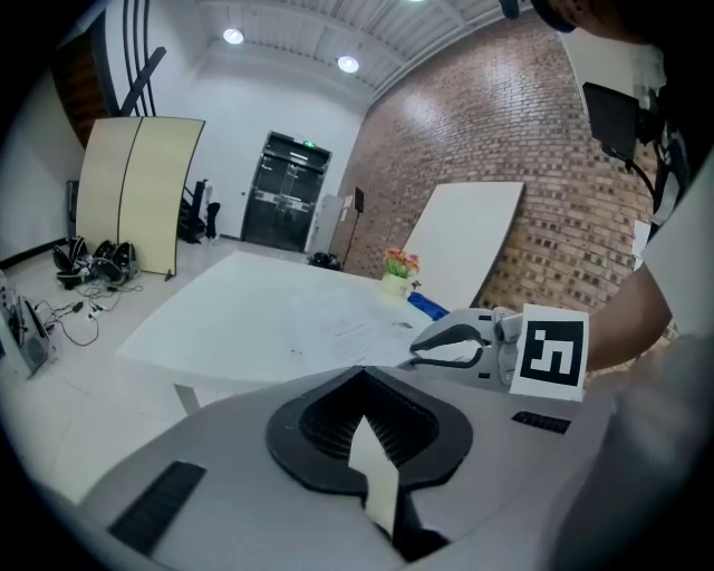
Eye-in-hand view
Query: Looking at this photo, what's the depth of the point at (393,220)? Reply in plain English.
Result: The depth is 2.26 meters.
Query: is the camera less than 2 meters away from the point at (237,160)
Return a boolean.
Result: False
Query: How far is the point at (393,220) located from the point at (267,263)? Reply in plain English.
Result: About 2.04 meters, straight-line.
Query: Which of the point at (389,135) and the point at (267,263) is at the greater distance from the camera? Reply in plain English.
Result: I think the point at (389,135).
